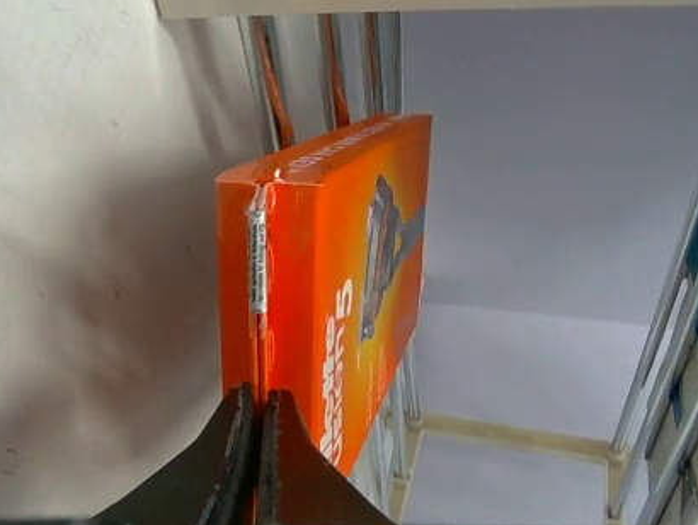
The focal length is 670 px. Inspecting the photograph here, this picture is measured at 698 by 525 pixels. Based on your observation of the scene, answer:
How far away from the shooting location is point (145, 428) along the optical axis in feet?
0.641

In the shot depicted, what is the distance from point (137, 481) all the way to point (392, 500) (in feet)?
1.223

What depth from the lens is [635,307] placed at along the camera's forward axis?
68.4 centimetres

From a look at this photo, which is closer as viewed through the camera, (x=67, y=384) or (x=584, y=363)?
(x=67, y=384)

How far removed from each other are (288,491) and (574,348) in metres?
0.678

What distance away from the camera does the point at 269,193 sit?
13.5 cm

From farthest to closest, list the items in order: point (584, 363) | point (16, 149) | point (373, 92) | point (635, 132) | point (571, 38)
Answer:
point (584, 363) > point (635, 132) > point (571, 38) > point (373, 92) > point (16, 149)

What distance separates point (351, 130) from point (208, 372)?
0.318 ft

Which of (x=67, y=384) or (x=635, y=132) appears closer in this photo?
(x=67, y=384)

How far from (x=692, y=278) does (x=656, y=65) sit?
0.125 metres

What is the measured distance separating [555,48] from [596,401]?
39.8 centimetres

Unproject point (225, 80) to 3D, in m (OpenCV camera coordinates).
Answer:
(-0.042, -0.060, 0.227)

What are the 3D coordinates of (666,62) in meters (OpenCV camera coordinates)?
(0.181, -0.114, 0.410)

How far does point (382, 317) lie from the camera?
0.722 feet

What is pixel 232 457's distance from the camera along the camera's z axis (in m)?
0.097

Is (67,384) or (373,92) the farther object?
(373,92)

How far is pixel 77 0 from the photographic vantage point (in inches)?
5.97

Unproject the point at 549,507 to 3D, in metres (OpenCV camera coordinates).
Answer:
(0.196, 0.241, 0.657)

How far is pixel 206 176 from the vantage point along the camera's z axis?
0.220 meters

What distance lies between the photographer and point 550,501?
2.162ft

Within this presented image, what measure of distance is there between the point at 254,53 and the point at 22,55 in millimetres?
68

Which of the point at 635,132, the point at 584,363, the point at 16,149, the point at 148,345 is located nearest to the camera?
the point at 16,149

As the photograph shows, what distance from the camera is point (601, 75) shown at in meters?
0.431
